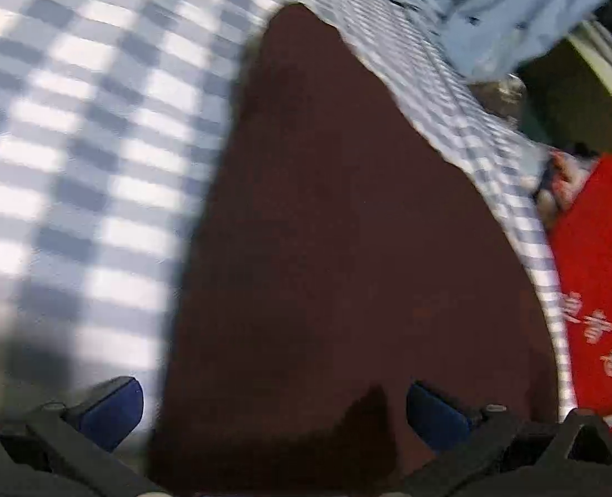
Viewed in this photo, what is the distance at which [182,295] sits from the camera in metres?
0.15

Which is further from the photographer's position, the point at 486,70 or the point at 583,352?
the point at 486,70

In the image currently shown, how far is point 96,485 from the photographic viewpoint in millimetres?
56

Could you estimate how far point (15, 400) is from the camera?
97 millimetres

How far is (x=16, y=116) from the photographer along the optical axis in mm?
135

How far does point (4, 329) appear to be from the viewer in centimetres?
10.3

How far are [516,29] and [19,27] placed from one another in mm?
1104

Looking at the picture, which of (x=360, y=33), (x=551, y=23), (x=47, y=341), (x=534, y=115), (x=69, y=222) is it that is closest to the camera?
(x=47, y=341)

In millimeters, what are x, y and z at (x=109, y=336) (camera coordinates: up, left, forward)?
(-30, 68, 128)

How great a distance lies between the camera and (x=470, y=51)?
90.0 cm

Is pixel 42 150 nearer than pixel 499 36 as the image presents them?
Yes

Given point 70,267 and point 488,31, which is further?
point 488,31

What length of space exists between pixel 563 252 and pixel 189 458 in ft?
2.27

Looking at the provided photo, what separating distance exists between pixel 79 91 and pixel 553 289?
0.66 metres

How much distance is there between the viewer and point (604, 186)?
22.02 inches

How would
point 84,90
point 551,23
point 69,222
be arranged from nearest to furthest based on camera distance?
point 69,222, point 84,90, point 551,23

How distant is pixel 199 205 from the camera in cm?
18.3

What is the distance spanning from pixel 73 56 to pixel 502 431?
230mm

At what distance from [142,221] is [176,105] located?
7.8 centimetres

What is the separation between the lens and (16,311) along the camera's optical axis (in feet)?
0.36

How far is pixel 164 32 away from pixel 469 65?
2.994 feet

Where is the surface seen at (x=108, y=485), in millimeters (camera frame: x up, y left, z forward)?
(-41, 34, 57)

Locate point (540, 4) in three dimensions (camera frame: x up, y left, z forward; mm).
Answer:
(658, -626, 816)
